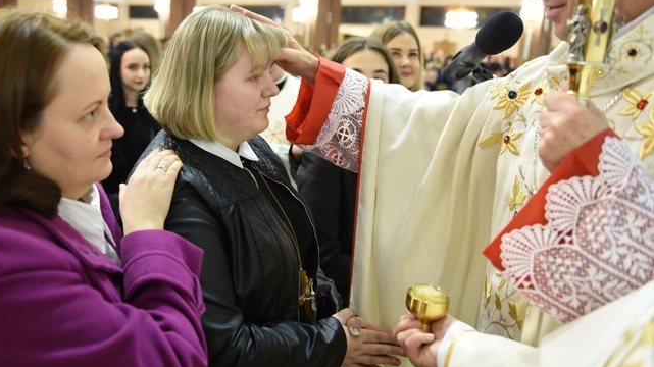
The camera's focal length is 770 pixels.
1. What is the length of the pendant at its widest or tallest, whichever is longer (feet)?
0.3
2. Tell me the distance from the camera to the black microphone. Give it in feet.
4.4
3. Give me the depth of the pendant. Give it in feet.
4.5
